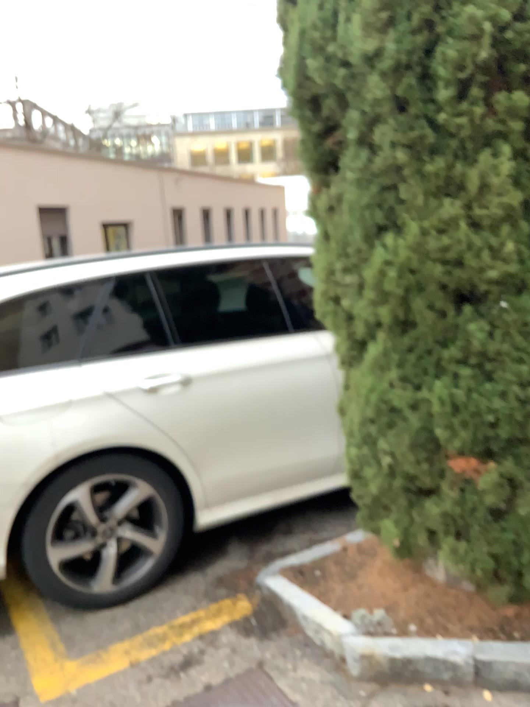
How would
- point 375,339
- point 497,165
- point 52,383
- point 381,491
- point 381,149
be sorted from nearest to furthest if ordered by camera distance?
point 497,165 → point 381,149 → point 375,339 → point 381,491 → point 52,383

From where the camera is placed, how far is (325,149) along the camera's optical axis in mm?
1879

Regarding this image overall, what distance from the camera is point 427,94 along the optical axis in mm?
1564

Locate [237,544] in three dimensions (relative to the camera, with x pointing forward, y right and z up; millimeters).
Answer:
(2977, -131, -985)

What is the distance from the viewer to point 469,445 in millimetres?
1830

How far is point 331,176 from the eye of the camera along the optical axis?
191 centimetres

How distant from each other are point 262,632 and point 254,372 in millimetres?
1060

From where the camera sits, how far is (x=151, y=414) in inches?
98.0

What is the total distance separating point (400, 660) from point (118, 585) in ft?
4.07

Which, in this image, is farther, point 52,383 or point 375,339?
point 52,383

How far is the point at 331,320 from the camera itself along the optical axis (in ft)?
6.91

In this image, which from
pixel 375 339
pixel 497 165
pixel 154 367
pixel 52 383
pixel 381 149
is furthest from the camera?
pixel 154 367

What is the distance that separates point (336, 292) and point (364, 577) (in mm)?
1175

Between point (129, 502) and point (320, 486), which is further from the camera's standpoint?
point (320, 486)

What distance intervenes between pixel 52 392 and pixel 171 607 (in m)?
1.00

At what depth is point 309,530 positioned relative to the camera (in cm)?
302

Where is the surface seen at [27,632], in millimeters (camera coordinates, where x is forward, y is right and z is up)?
(2389, -941, -1142)

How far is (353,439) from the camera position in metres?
2.16

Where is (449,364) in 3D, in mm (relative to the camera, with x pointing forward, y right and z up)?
(1755, 545, -55)

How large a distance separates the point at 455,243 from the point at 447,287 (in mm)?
126

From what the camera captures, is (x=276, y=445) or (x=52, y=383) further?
(x=276, y=445)

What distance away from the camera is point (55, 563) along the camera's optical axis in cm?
240

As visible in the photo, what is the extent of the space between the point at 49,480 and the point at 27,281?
829 mm
